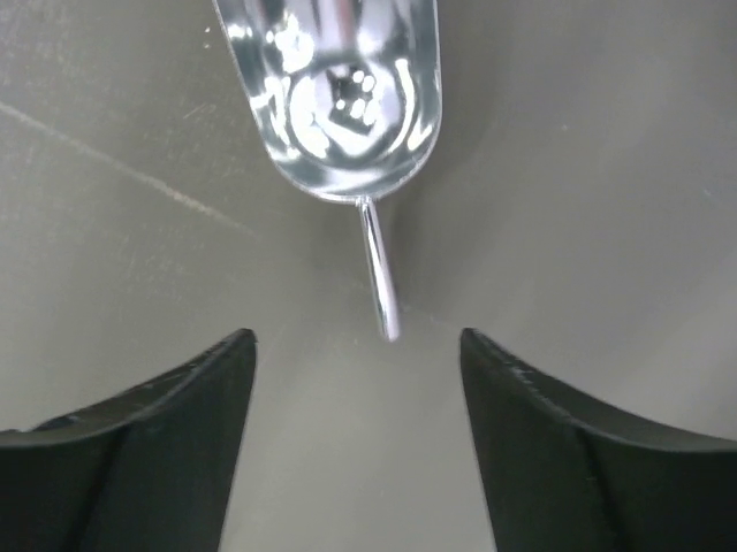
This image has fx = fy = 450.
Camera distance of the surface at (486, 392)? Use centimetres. ~12.2 cm
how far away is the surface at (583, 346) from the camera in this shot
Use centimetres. ~21.6 cm
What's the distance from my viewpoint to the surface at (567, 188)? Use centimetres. ~18.9 cm
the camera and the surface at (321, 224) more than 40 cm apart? No
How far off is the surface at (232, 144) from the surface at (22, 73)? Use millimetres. ~77 mm
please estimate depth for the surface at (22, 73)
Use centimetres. ~16.3 cm
